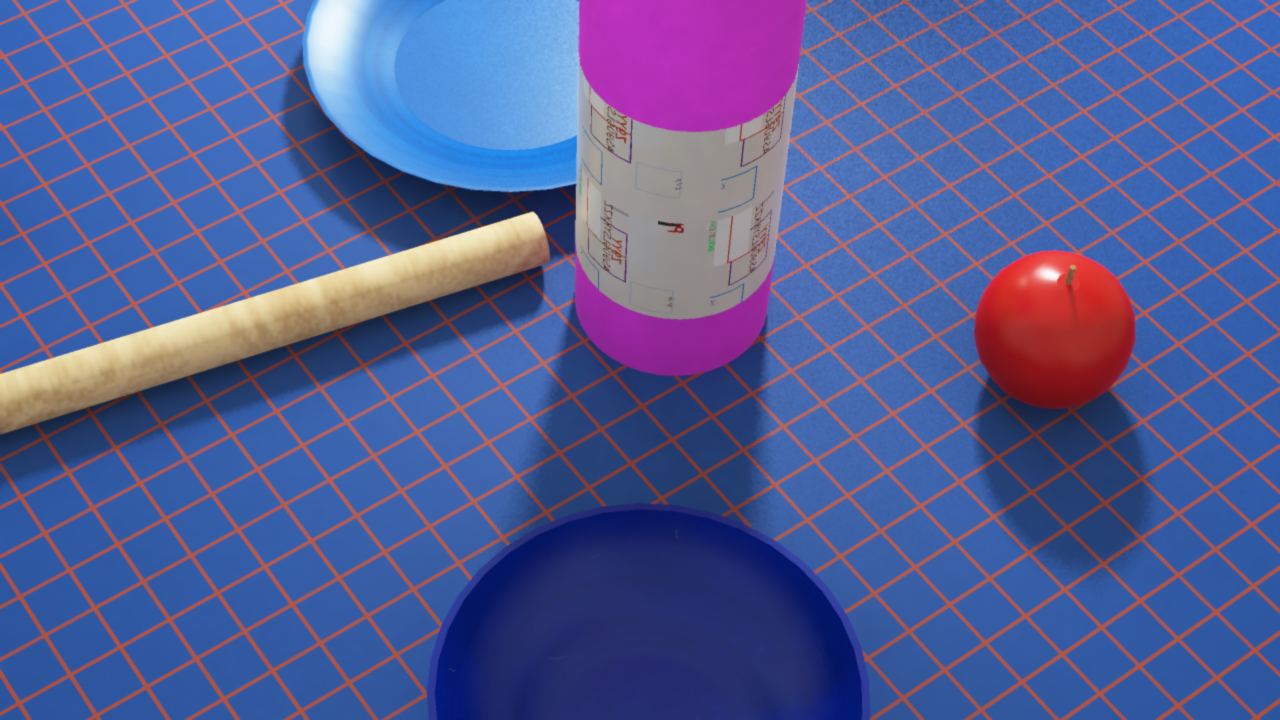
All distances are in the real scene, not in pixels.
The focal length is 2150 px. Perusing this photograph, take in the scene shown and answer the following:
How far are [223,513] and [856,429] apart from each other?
27.4 cm

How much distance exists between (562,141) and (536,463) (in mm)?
186

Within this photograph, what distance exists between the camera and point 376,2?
1.08m

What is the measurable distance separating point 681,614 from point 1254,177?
1.246ft

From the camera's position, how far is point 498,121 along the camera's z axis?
1.04 metres

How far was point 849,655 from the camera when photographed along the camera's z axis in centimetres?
82.6

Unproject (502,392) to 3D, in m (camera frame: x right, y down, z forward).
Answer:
(-0.060, 0.014, 0.945)

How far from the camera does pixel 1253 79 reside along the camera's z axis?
1.08m

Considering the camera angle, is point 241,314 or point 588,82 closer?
point 588,82

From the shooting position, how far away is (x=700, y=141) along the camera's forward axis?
836 millimetres

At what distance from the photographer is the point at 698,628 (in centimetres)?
86.6

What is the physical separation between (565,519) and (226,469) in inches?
6.25

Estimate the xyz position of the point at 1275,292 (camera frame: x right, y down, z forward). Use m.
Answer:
(0.294, -0.031, 0.996)

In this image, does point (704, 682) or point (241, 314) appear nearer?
point (704, 682)

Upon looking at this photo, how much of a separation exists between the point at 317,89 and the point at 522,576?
294 millimetres

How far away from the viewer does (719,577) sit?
86.5 cm

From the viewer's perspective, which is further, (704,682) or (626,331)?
(626,331)

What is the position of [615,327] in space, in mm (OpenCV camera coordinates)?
(-11, -14, 940)

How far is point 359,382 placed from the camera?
3.104ft

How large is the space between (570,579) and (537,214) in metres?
0.21

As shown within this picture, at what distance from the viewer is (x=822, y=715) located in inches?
32.65
